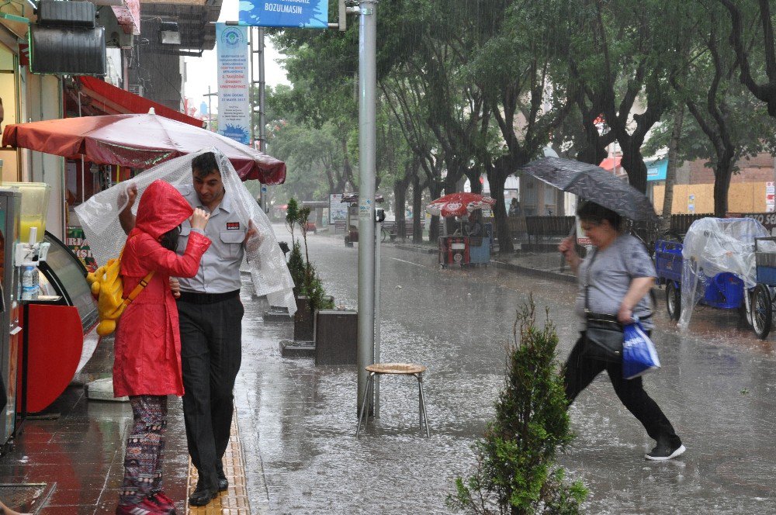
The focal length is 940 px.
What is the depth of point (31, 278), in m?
5.86
